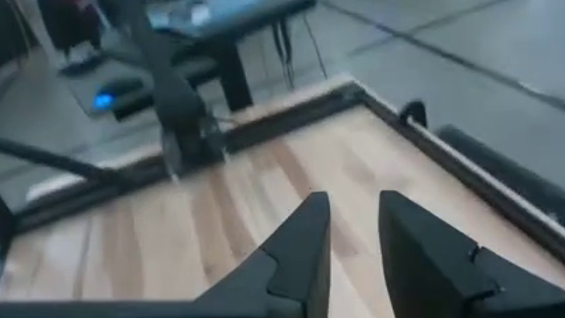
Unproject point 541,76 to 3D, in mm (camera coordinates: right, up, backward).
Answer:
(1518, 480, -2451)

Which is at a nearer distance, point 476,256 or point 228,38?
point 476,256

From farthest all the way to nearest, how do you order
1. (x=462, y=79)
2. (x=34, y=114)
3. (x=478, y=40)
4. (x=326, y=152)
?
(x=34, y=114), (x=478, y=40), (x=462, y=79), (x=326, y=152)

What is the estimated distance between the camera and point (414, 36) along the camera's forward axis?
10.992ft

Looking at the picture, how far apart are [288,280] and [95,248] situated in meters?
0.776

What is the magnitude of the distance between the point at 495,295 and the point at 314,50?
3653 mm

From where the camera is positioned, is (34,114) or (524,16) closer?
(524,16)

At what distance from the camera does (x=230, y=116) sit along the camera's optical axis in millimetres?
1030

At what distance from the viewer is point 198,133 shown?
88.2 centimetres

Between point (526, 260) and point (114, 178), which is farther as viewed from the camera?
point (114, 178)

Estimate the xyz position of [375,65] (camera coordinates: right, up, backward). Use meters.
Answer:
(0.665, 0.664, -3.071)

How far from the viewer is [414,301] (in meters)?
0.079

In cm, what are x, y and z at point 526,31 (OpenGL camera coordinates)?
(172.7, 89.7, -294.6)

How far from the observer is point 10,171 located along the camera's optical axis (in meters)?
2.590

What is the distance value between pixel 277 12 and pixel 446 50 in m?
2.119

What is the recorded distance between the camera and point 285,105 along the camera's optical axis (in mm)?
1004

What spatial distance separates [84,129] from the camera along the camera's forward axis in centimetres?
314.1

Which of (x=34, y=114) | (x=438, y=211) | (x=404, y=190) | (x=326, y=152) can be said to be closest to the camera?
(x=438, y=211)

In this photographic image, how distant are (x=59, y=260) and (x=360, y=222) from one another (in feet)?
1.646

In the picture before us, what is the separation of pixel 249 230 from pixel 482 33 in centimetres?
302.2

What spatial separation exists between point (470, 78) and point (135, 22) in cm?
233.2

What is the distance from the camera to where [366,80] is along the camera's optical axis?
2928 mm

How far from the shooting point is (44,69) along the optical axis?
4.626 meters
